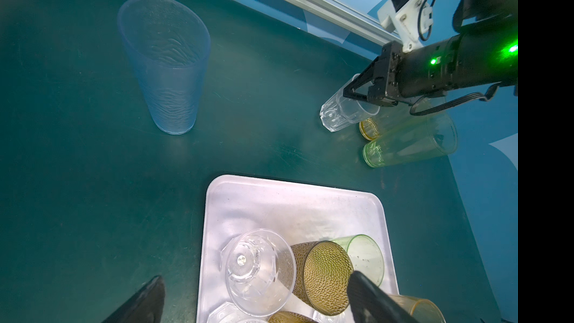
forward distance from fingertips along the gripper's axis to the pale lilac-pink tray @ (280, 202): 0.208 m
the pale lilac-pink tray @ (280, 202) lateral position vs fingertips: right by 0.047 m
